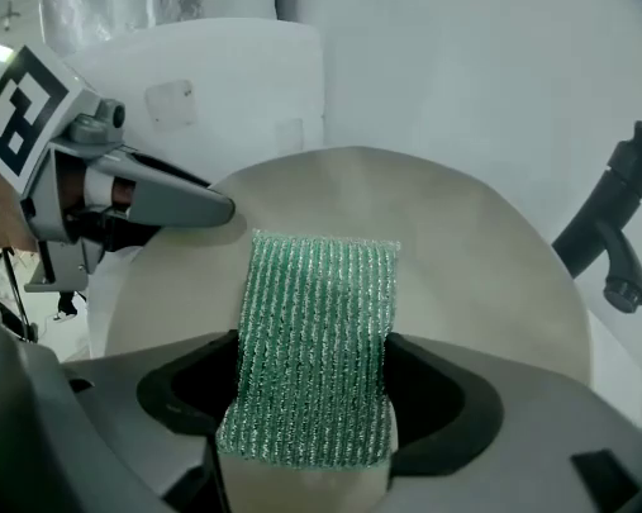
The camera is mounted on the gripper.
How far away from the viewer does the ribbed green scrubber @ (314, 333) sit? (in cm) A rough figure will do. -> 8cm
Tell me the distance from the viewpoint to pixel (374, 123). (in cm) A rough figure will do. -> 27cm
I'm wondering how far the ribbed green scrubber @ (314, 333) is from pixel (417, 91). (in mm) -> 316mm
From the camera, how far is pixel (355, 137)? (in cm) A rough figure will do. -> 31cm
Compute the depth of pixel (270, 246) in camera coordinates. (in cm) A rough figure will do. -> 10cm
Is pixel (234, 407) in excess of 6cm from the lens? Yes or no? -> yes
